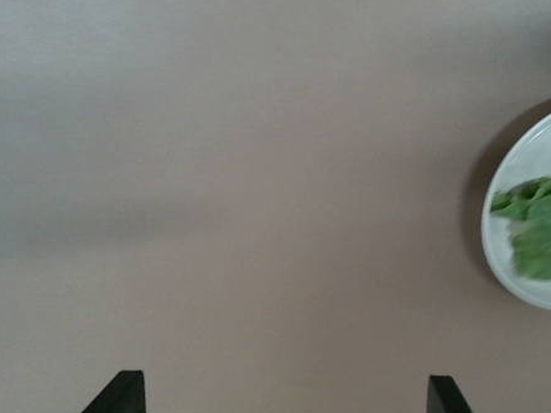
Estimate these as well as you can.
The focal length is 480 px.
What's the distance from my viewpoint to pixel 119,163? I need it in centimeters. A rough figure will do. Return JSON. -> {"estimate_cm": 42}
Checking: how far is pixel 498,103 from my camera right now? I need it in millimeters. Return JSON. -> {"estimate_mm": 376}
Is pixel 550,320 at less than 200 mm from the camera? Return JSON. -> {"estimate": false}
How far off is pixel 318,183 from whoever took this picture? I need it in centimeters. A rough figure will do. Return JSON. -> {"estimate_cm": 41}
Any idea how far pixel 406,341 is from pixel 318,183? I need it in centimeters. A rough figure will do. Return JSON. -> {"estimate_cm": 19}
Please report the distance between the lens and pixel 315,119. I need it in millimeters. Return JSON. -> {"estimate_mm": 392}
